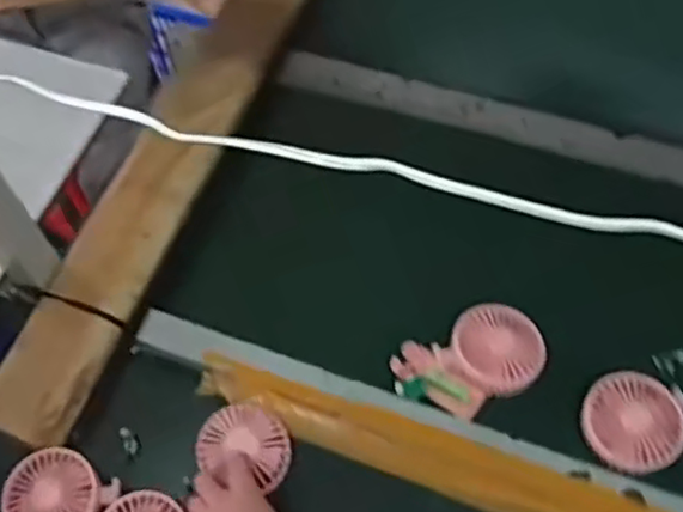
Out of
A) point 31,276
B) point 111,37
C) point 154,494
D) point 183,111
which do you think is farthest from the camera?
point 111,37

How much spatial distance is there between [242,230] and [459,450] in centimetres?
32.9

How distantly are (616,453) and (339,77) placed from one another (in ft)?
2.00

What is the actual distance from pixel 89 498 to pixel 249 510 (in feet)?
0.61

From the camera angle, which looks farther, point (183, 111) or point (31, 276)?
point (183, 111)

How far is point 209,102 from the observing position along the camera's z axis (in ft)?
3.09

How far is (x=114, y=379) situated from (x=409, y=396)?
311 mm

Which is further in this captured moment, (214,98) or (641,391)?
(214,98)

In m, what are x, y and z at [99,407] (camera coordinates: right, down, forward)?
(-0.251, 0.157, 0.801)

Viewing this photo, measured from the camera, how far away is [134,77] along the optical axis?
1.38 meters

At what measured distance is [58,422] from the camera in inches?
30.50

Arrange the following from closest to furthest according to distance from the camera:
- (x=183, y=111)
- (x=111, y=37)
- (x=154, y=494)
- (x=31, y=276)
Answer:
(x=154, y=494) < (x=31, y=276) < (x=183, y=111) < (x=111, y=37)

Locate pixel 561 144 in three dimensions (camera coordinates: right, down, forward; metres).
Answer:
(0.268, -0.136, 0.969)

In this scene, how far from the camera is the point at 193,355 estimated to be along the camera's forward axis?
32.65 inches

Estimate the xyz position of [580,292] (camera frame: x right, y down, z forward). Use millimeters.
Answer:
(358, 55, 1194)

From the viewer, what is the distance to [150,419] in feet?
2.62

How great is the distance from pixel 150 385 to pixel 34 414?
11.8 centimetres

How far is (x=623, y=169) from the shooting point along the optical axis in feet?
3.17

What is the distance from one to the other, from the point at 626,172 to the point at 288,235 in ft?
1.40

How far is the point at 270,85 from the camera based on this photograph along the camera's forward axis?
1.04m

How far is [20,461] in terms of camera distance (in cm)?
75.0

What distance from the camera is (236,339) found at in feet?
2.76

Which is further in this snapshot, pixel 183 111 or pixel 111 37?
pixel 111 37
